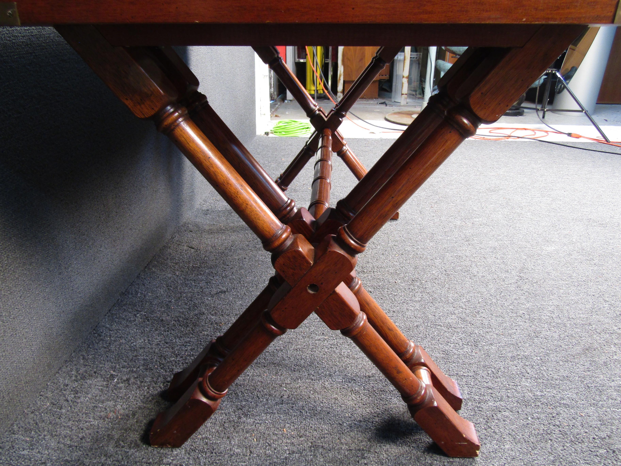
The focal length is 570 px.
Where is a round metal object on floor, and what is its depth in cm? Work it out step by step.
Pixel: (402, 117)
Edge pixels: (385, 118), (420, 112)
Apparent size = sqrt((420 - 385)^2 + (118 - 112)^2) = 36 px
Actual size ≈ 29.0 cm
Depth = focal length * actual size / apparent size = 570 * 29.0 / 36 = 459.2 cm
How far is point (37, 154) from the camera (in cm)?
181.1
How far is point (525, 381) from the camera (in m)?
1.87
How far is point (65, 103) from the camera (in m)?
1.89
